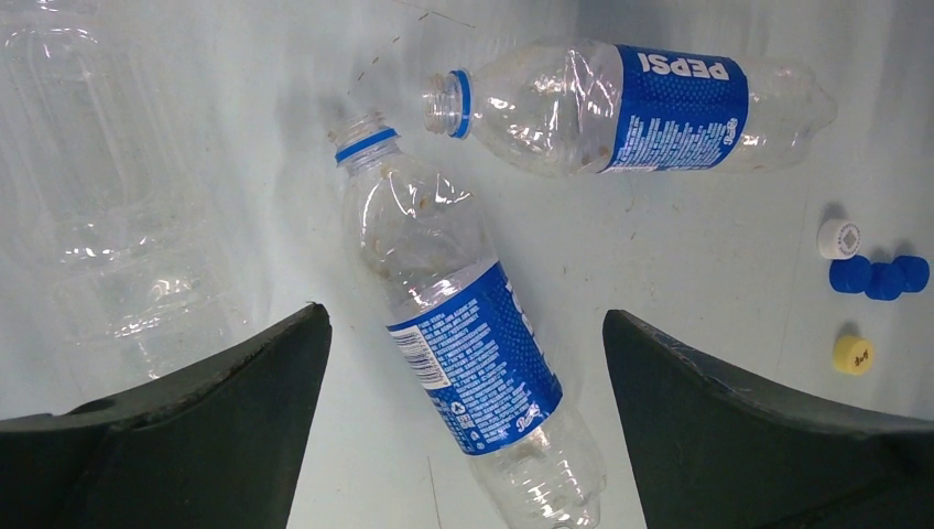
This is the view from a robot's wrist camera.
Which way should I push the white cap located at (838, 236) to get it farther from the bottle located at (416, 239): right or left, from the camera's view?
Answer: right
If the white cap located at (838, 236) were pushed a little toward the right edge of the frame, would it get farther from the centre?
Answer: yes
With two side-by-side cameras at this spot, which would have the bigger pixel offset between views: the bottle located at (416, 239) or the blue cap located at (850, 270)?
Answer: the bottle
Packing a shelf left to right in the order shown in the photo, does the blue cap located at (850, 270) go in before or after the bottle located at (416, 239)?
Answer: after
